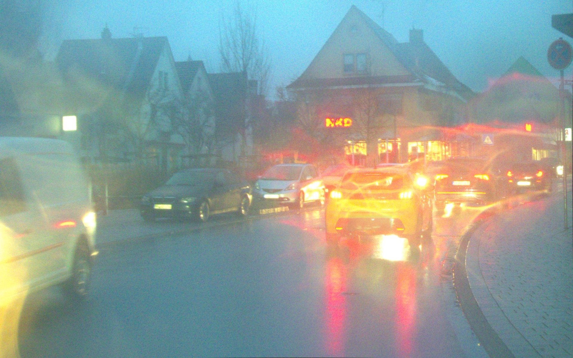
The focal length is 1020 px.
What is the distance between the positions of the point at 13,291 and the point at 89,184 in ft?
8.97

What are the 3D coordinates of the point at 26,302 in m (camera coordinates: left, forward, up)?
(2.40, 9.48, -1.17)

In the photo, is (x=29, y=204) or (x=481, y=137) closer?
(x=29, y=204)

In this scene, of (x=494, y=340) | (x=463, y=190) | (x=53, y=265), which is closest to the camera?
(x=494, y=340)

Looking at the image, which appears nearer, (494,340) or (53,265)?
(494,340)

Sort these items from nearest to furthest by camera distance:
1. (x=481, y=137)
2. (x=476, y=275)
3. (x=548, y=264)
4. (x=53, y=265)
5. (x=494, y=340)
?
(x=494, y=340), (x=53, y=265), (x=476, y=275), (x=548, y=264), (x=481, y=137)

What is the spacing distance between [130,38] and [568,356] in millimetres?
69264

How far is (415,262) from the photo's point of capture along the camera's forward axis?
17.5 meters

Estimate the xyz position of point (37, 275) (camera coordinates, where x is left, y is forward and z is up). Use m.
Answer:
(2.37, 9.82, -0.95)

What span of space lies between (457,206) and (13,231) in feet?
73.0

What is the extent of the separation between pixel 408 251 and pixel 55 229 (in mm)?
8377

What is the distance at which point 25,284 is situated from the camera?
31.2ft

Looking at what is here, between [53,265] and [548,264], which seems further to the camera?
[548,264]

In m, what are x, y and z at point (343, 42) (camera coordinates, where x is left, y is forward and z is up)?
(-4.41, 76.07, 9.85)

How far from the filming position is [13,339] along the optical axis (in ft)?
29.5

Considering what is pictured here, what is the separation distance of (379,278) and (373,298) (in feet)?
1.18

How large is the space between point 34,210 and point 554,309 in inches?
202

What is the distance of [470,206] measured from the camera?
30.0 metres

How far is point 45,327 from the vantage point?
31.6 feet

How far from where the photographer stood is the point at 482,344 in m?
8.55

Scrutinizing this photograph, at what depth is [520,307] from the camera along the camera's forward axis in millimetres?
10379

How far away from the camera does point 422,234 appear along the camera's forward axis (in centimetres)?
1747

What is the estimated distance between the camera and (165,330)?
9.40m
